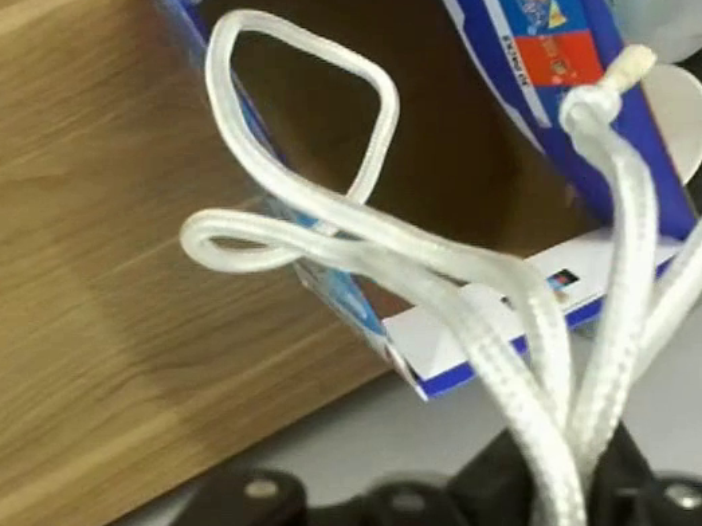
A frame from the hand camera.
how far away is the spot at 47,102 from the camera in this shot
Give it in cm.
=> 60.3 centimeters
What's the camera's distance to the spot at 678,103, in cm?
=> 58.4 centimeters
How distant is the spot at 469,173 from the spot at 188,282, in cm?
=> 20.0 centimeters
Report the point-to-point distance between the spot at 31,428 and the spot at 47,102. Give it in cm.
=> 21.4 centimeters
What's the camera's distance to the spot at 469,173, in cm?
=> 66.1 centimeters
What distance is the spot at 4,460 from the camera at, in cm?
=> 65.2 centimeters
